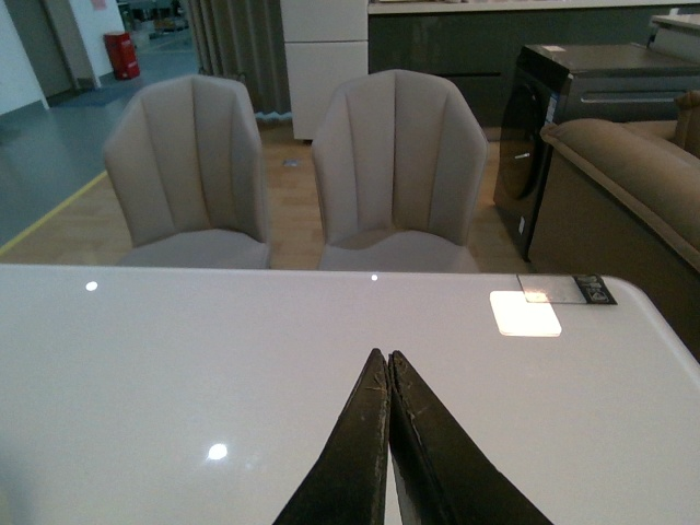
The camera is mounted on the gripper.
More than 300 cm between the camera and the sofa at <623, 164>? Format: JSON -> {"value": false}
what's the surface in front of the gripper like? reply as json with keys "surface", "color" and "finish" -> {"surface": "table", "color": "white", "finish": "glossy"}
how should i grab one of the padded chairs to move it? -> hold it by the backrest
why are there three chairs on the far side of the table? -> there are only two chairs there
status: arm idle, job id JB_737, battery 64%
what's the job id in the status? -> JB_737
